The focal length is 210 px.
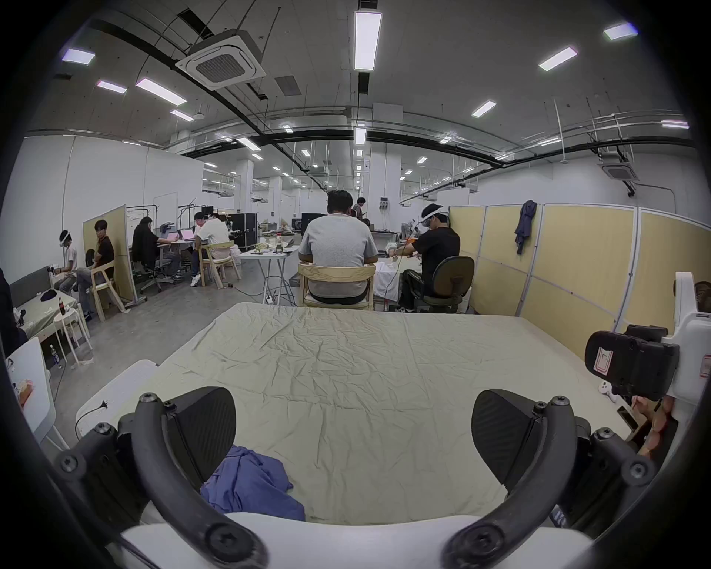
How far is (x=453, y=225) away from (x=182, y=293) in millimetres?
4383

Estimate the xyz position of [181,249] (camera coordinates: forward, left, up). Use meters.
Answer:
(3.094, 3.325, 0.700)

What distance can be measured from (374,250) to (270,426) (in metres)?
1.283

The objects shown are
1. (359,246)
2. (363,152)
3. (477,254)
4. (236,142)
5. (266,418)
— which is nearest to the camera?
(266,418)

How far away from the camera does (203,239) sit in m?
2.609

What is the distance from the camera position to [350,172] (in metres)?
7.267

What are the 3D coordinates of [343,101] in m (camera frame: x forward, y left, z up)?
(4.595, 0.358, 5.376)

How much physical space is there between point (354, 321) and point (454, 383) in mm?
600

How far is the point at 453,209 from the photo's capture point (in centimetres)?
307.6

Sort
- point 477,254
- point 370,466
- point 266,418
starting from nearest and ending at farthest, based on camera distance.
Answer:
point 370,466 → point 266,418 → point 477,254

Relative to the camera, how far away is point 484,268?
2257mm

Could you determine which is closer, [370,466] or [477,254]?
[370,466]

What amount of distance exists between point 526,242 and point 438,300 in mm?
1068

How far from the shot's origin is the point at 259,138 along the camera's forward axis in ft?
16.403

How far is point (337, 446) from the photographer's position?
42.9cm

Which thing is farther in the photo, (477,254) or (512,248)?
(477,254)

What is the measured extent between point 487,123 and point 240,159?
922.1cm

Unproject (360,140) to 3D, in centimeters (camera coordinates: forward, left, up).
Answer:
(491.6, -12.0, 400.5)

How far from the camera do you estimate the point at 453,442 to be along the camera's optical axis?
42.2 cm

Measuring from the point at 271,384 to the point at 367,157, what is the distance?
7.349 m

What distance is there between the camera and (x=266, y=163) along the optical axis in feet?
23.225

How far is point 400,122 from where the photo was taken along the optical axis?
5370 mm

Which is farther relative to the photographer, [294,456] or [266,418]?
[266,418]
